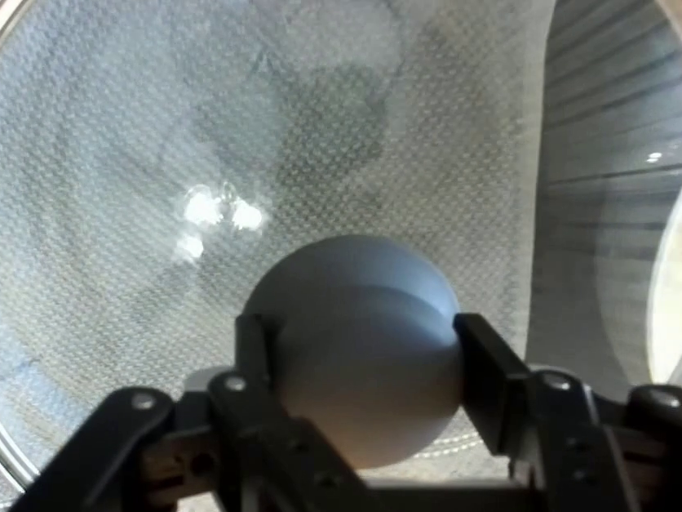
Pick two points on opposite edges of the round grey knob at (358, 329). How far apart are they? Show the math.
True span ≈ 6.0 cm
Endpoints: (326, 239), (404, 459)
Span in pixels = √((404 − 326)² + (459 − 239)²) = 233 px
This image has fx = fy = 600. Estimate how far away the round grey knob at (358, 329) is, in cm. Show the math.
Depth = focal length × true span / span in pixels = 600 × 6.0 / 233 = 15.5 cm
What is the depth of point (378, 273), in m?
0.15
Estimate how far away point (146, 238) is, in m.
0.28
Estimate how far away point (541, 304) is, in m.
0.29
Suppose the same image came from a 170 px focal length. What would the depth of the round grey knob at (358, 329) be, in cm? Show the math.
Depth = focal length × true span / span in pixels = 170 × 6.0 / 233 = 4.4 cm
